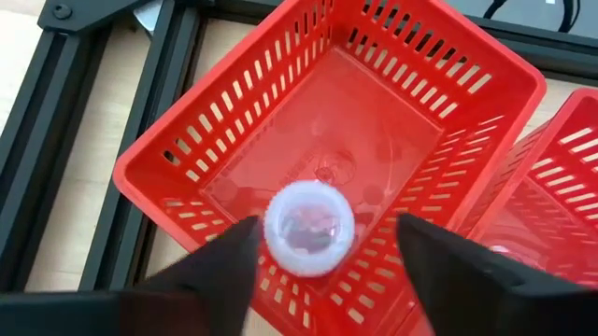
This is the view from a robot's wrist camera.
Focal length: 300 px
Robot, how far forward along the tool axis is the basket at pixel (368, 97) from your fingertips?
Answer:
The basket at pixel (368, 97) is 3.6 inches ahead.
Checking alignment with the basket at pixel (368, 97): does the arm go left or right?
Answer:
Looks like right.
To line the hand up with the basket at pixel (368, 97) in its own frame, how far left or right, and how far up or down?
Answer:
Shift 1.2 inches right and 1.4 inches up.
